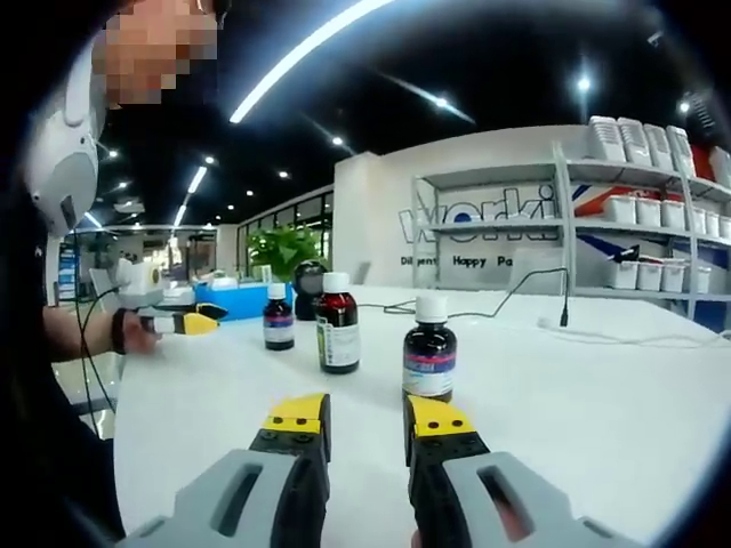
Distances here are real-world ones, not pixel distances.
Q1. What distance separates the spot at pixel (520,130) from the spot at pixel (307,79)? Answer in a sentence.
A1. The distance of the spot at pixel (520,130) from the spot at pixel (307,79) is about 2.43 m.

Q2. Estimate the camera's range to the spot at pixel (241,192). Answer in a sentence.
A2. The range from the camera to the spot at pixel (241,192) is 4.57 m.

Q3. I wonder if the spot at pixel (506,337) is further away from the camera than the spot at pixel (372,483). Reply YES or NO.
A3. YES.

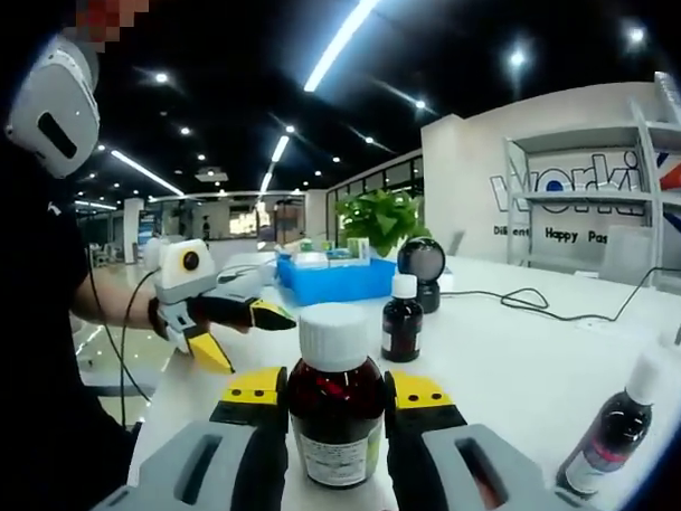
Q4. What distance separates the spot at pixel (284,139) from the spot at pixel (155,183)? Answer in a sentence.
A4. The distance of the spot at pixel (284,139) from the spot at pixel (155,183) is about 3.79 m.

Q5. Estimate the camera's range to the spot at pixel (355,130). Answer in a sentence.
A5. The range from the camera to the spot at pixel (355,130) is 3.72 m.

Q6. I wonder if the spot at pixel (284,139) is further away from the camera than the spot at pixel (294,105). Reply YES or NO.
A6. YES.

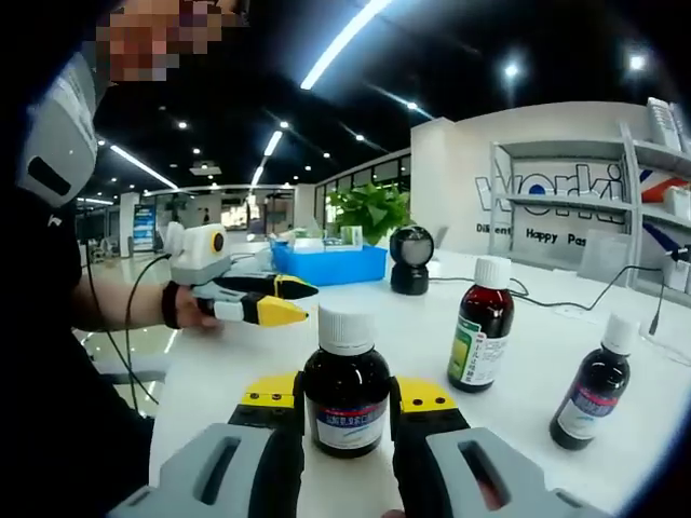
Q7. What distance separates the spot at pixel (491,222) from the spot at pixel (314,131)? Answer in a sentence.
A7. The distance of the spot at pixel (491,222) from the spot at pixel (314,131) is about 3.49 m.

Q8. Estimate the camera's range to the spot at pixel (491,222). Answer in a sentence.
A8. The range from the camera to the spot at pixel (491,222) is 1.92 m.

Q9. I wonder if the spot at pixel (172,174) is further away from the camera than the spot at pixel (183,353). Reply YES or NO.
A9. YES.

